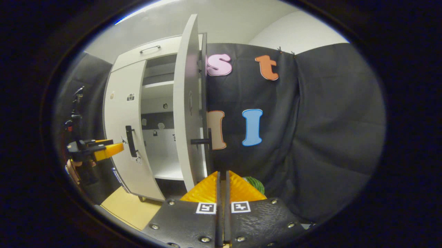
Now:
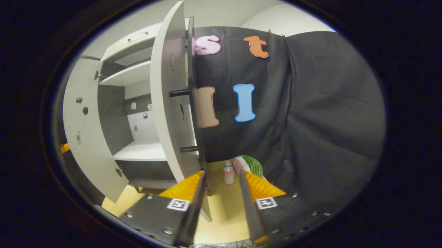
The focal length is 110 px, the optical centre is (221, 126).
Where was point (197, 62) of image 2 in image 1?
[209, 84]
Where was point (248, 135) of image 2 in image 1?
[253, 158]
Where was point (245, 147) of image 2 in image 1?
[250, 169]
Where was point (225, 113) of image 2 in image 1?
[233, 137]
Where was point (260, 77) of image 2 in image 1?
[269, 101]
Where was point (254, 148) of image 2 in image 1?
[259, 170]
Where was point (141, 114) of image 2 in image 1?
[151, 131]
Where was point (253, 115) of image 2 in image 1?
[260, 140]
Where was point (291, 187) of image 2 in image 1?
[291, 204]
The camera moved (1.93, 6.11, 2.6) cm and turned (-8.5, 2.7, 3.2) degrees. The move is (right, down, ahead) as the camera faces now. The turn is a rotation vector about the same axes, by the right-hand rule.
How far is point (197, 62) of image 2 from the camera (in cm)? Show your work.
Same point in image 1: (209, 84)
Lens distortion: too large to triangulate
Depth ~ 55.2 cm
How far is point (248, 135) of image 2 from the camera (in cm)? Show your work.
Same point in image 1: (253, 158)
Lens distortion: too large to triangulate
Depth ~ 75.4 cm
